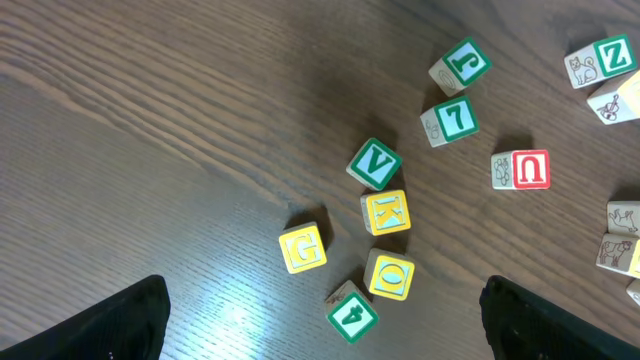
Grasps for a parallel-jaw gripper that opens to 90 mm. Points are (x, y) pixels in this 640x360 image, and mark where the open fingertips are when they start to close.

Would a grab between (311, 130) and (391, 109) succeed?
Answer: No

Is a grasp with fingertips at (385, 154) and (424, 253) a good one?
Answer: No

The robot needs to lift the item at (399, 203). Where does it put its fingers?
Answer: [[351, 139], [396, 236]]

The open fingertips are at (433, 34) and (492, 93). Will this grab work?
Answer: Yes

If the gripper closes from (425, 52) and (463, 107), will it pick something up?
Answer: No

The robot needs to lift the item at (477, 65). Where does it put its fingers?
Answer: [[437, 53], [469, 92]]

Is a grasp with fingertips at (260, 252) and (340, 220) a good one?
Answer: Yes

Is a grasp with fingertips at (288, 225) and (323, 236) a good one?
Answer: No

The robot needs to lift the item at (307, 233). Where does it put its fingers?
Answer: [[272, 253], [333, 234]]

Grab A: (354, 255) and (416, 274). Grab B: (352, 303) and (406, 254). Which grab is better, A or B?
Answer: A

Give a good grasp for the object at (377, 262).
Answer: [[346, 253], [424, 277]]

